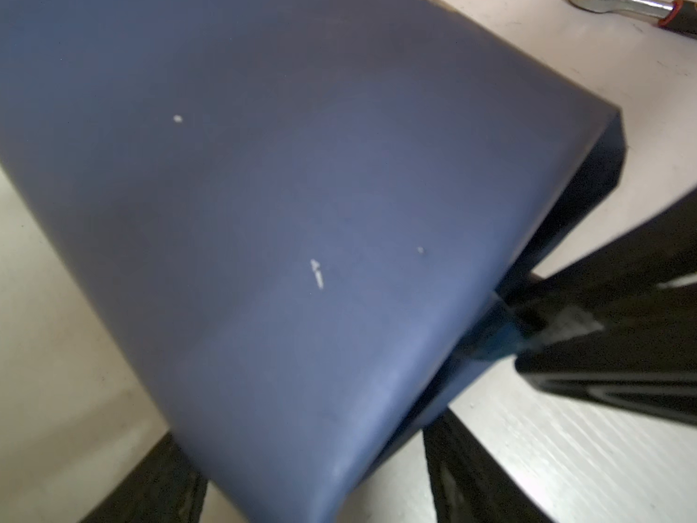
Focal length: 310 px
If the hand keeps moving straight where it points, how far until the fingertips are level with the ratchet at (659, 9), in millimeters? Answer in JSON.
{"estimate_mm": 248}
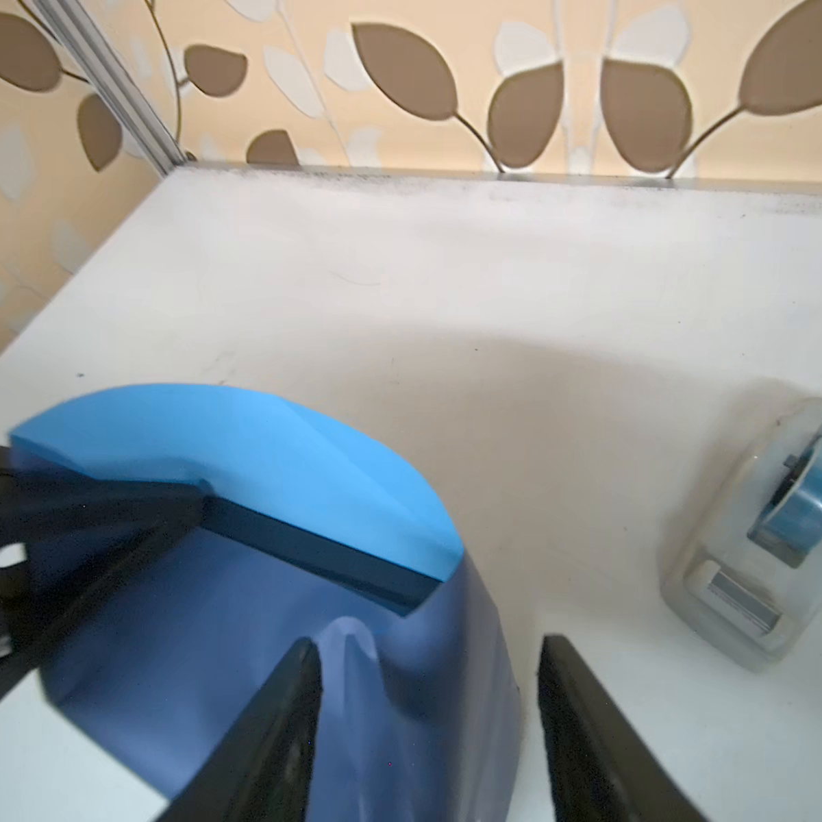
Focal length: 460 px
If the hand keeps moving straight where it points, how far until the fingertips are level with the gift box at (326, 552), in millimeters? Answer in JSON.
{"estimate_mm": 56}
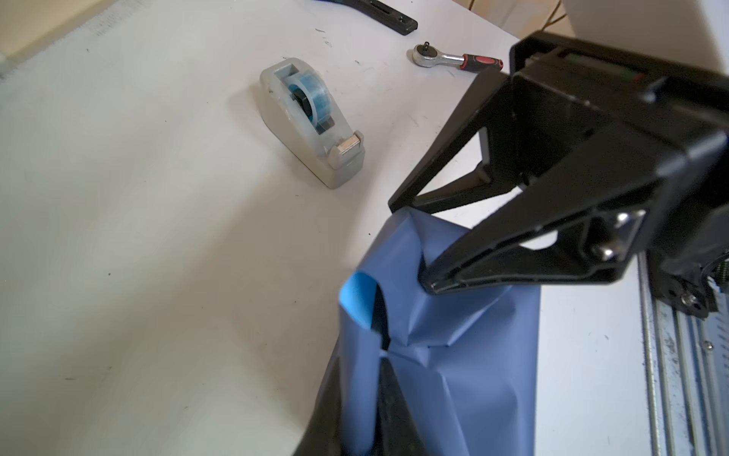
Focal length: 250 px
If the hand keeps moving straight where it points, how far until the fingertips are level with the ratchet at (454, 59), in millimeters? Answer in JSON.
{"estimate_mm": 372}
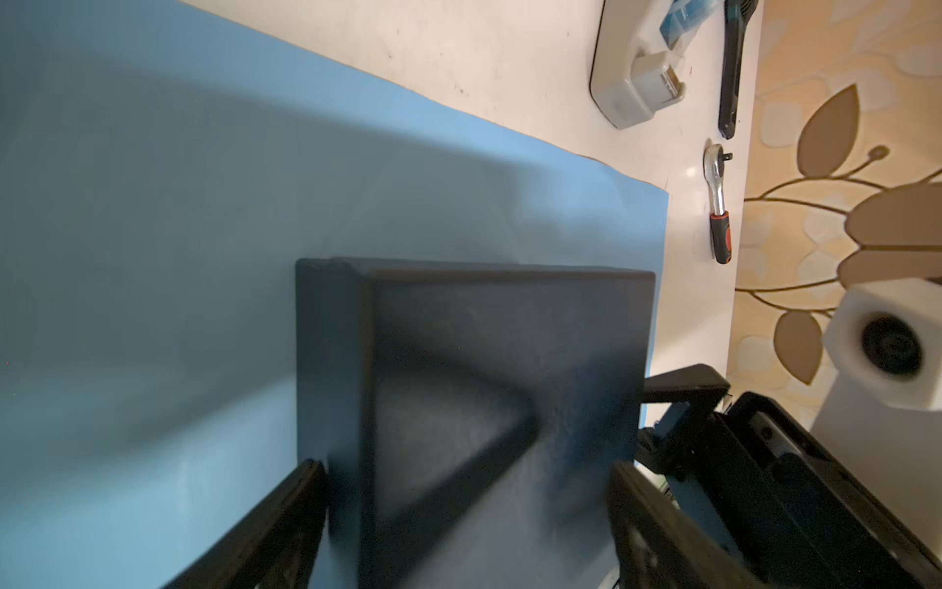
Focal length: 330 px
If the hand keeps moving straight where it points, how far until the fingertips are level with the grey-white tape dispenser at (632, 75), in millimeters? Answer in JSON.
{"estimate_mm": 177}
